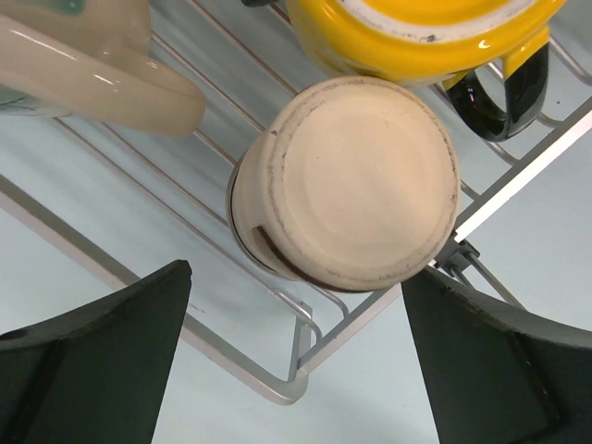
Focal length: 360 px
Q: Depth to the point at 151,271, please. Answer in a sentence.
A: I'd say 26.5 cm.
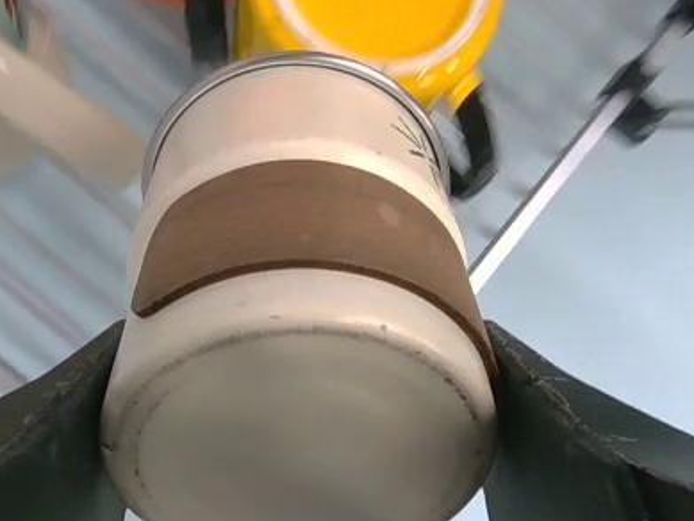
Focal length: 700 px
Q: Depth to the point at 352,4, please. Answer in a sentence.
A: I'd say 21.1 cm.
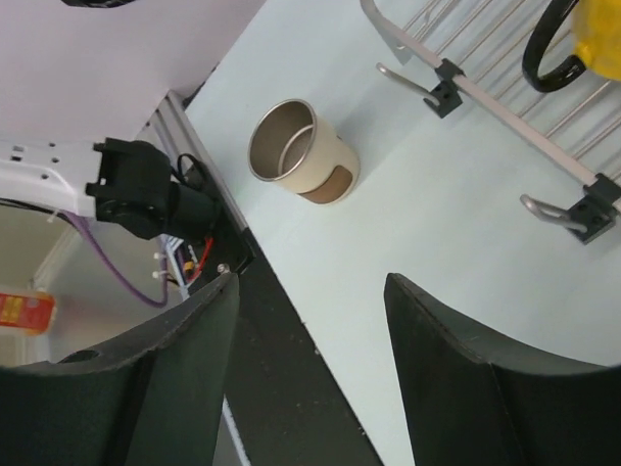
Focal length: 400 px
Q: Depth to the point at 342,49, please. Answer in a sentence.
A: I'd say 45.6 cm.
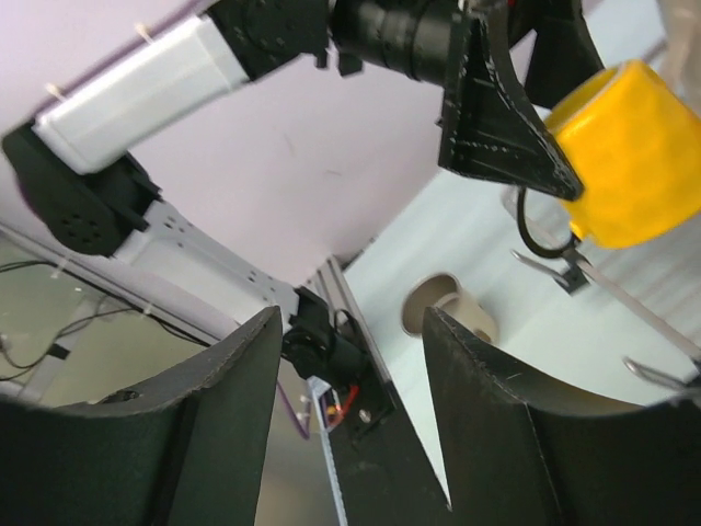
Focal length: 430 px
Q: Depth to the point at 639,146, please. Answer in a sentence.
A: I'd say 23.2 cm.
